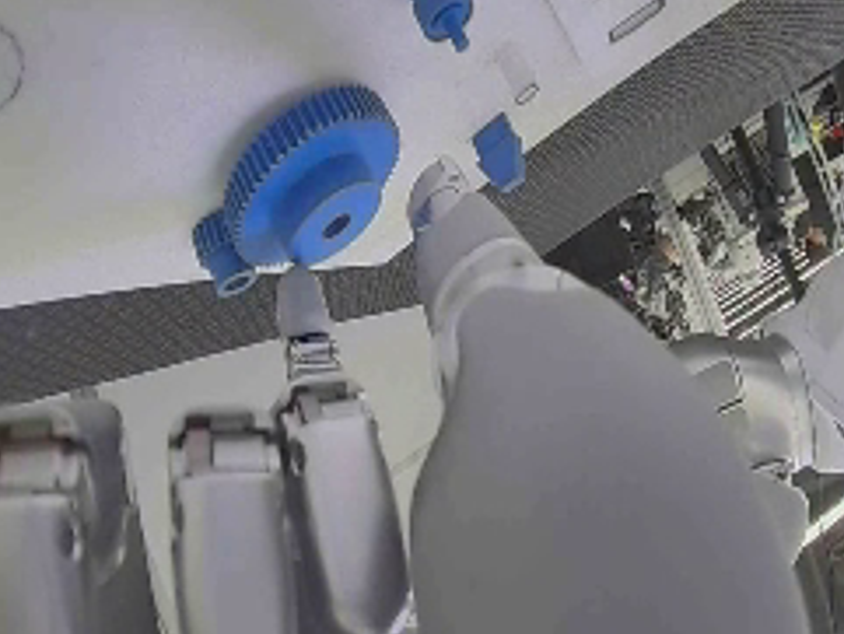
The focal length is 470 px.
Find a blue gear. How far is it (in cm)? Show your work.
Position in the image: (316, 183)
Edges: (242, 251), (383, 110)
Apparent span = sqrt((383 - 242)^2 + (251 - 110)^2) = 199 px
True span: about 5.6 cm
Distance from the camera = focal length * true span / apparent span = 470 * 5.6 / 199 = 13.2 cm
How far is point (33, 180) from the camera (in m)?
0.09
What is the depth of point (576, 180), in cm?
36.3
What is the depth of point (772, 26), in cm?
23.1
